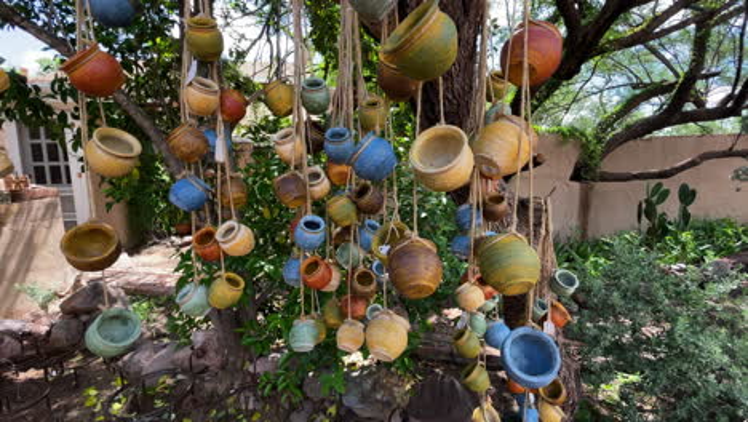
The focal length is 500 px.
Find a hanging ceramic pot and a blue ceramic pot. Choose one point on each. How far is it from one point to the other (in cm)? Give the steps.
Hanging ceramic pot: pixel (536, 53), depth ≈ 90.2 cm
Blue ceramic pot: pixel (531, 357), depth ≈ 93.8 cm
Difference across the image ≈ 56.2 cm
Depth difference = 93.8 - 90.2 = 3.6 cm
Total distance = √(difference across the image² + depth difference²) = √(56.2² + 3.6²) = 56.3 cm
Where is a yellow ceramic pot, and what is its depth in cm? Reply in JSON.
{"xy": [112, 152], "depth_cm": 106.0}
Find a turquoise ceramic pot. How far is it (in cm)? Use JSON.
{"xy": [112, 333], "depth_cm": 114.2}
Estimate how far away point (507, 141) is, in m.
0.87
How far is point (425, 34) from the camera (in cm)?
76.3
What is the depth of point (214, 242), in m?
1.24
